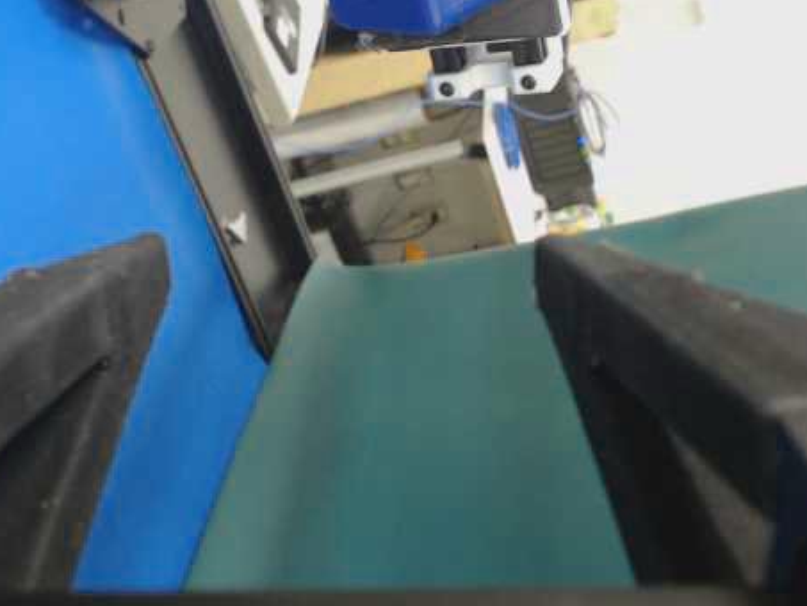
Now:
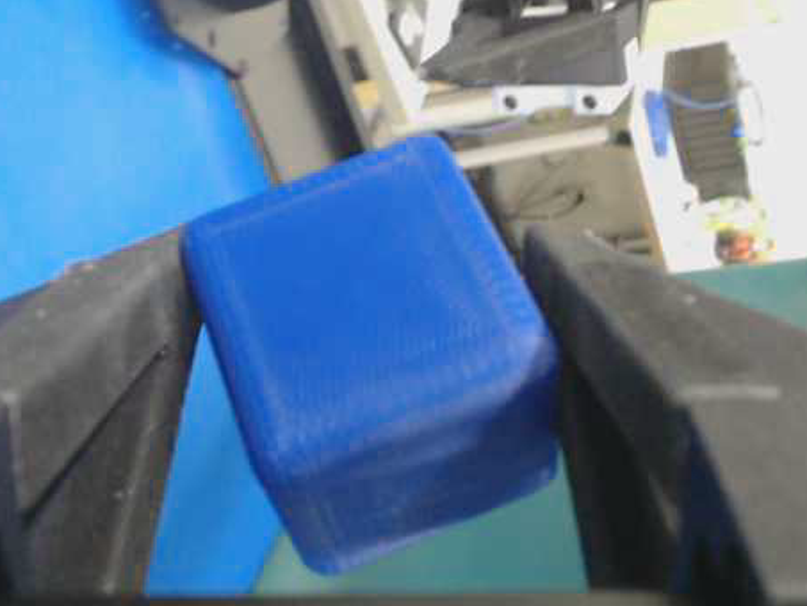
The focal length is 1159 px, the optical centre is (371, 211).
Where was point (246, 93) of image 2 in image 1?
[154, 74]
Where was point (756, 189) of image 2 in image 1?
[600, 196]
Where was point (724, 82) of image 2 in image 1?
[566, 94]
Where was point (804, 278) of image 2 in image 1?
[685, 230]
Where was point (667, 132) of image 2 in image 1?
[516, 144]
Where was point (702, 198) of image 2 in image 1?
[551, 208]
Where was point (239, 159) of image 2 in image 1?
[151, 140]
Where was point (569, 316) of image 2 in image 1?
on the gripper
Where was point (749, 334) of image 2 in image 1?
on the gripper
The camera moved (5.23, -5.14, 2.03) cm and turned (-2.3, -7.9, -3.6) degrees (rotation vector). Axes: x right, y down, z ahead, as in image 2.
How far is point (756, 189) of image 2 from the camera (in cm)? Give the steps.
Match in image 1: (600, 196)
Lens distortion: small
Without the rotation = (600, 196) rotated by (2.3, 7.9, 3.6) degrees = (774, 168)
Parallax in y = 168 − 189 = -21 px
Pixels from centre = 168 − 211 = -43 px
Depth = (focal length × move down − pixels from centre × move ahead) ÷ parallax = (1159 × (-5.14) − (-43) × 2.03) ÷ (-21) = (-5957.26 − (-87.29)) ÷ (-21) = -5869.97 ÷ (-21) = 279.5 cm
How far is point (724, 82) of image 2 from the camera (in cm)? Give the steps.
Match in image 1: (566, 94)
Lens distortion: small
Without the rotation = (566, 94) rotated by (2.3, 7.9, 3.6) degrees = (745, 60)
Parallax in y = 60 − 82 = -22 px
Pixels from centre = 60 − 211 = -151 px
Depth = (focal length × move down − pixels from centre × move ahead) ÷ parallax = (1159 × (-5.14) − (-151) × 2.03) ÷ (-22) = (-5957.26 − (-306.53)) ÷ (-22) = -5650.73 ÷ (-22) = 256.9 cm
